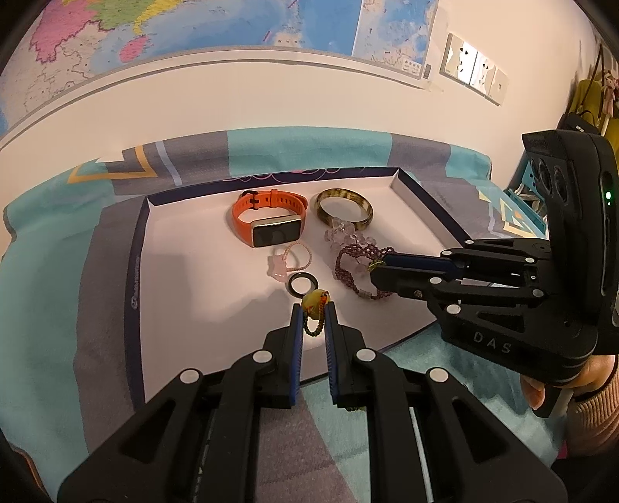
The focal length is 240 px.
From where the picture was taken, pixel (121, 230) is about 18.1 centimeters away.
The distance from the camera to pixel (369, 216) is 23.2 centimeters.
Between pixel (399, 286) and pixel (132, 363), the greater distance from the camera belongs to pixel (399, 286).
